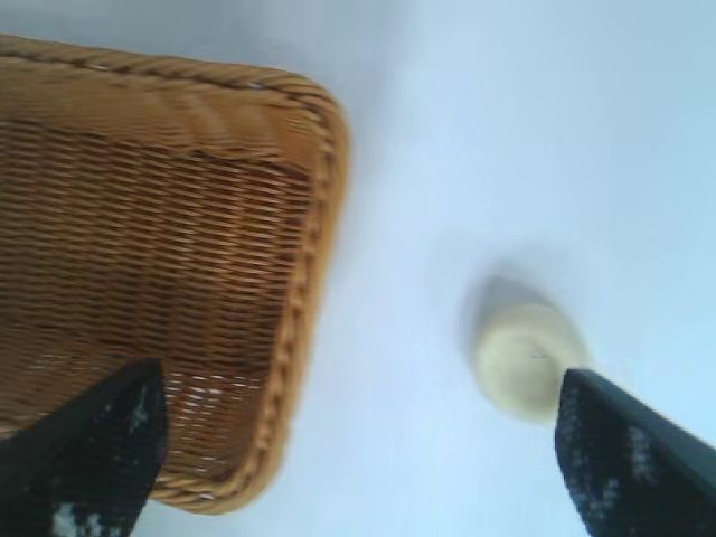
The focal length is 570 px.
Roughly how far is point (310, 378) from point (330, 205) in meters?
0.124

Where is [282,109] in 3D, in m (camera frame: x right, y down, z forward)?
(-0.033, -0.061, 0.238)

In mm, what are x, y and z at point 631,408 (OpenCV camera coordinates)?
(47, 26, 100)

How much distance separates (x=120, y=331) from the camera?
0.331 meters

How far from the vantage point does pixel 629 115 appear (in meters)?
0.291

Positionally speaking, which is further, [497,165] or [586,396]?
[497,165]

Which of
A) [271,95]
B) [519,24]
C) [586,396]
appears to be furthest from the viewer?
[519,24]

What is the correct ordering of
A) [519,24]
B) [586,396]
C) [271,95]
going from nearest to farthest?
[586,396] → [271,95] → [519,24]

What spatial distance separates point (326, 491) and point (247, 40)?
0.838 feet

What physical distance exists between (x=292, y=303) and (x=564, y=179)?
158mm

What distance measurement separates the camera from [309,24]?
320 mm

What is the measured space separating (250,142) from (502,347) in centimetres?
17.0

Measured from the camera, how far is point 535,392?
294 mm

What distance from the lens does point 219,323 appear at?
321 mm

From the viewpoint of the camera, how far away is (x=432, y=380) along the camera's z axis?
0.308 metres

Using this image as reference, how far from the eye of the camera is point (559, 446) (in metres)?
0.121

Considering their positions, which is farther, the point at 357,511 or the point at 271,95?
the point at 357,511

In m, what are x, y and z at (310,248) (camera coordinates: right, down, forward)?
(-0.021, -0.003, 0.235)

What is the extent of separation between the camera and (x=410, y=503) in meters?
0.310

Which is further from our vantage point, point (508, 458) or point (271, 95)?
point (508, 458)

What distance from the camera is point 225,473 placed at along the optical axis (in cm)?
24.7

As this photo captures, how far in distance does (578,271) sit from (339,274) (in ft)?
0.412

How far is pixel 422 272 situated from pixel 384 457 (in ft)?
0.336
